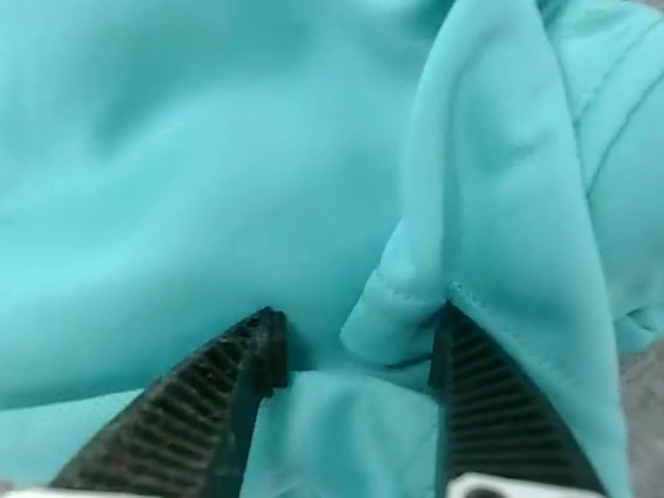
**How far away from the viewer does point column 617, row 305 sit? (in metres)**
roughly 0.119m

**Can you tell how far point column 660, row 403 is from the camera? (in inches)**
roughly 5.4in

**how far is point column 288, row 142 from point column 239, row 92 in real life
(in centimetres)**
roughly 1.6cm

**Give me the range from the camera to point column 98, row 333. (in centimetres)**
roughly 12.8cm

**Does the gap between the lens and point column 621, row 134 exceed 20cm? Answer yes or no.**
no

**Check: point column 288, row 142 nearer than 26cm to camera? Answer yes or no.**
yes

